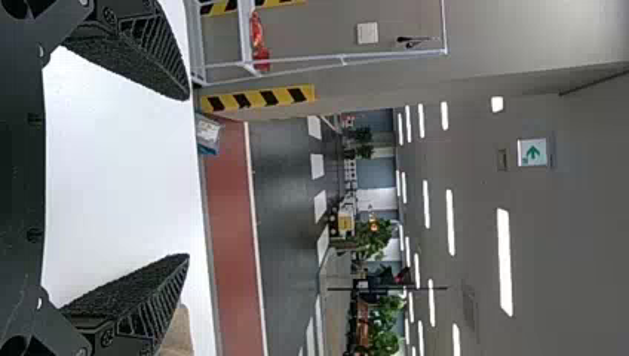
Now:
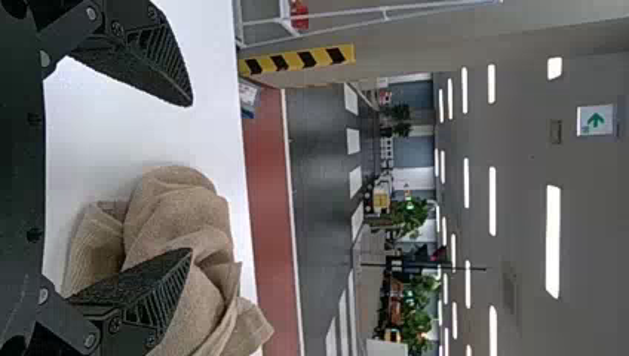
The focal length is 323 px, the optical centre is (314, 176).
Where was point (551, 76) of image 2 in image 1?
[495, 109]
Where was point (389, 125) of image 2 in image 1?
[352, 147]
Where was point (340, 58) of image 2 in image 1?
[301, 98]
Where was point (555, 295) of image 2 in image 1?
[509, 313]
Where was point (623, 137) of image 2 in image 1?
[556, 168]
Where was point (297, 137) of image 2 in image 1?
[260, 167]
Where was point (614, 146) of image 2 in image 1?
[550, 176]
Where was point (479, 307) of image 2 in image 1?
[443, 326]
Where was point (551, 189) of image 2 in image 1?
[500, 212]
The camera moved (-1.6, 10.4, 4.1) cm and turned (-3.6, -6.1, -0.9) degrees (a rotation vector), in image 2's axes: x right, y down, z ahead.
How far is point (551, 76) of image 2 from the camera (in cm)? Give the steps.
Same point in image 1: (495, 109)
Lens distortion: small
Without the rotation = (495, 109) rotated by (3.6, 6.1, 0.9) degrees = (548, 85)
Parallax in y = 85 − 76 = 9 px, too small to triangulate
Estimated depth ≈ 339.3 cm
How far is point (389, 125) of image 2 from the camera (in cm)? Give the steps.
Same point in image 1: (352, 147)
Lens distortion: small
Without the rotation = (352, 147) rotated by (3.6, 6.1, 0.9) degrees = (389, 127)
Parallax in y = 127 − 125 = 2 px, too small to triangulate
Estimated depth ≈ 1289.8 cm
